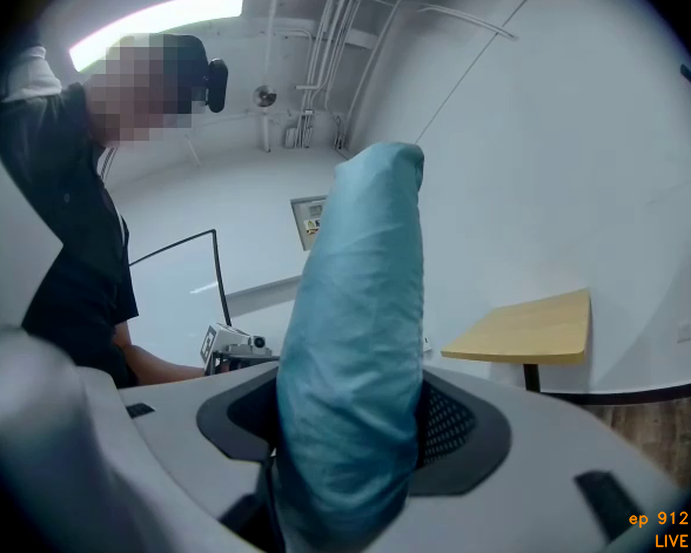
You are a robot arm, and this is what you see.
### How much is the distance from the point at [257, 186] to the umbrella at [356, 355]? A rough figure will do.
195 cm

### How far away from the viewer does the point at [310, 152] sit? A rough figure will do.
183 cm

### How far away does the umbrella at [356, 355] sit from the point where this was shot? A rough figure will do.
6 cm

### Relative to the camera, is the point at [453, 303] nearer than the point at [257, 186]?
yes

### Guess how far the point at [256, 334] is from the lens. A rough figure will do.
129 cm

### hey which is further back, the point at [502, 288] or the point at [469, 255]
the point at [469, 255]

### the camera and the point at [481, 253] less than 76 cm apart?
no

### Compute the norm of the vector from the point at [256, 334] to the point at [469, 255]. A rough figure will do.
170 cm

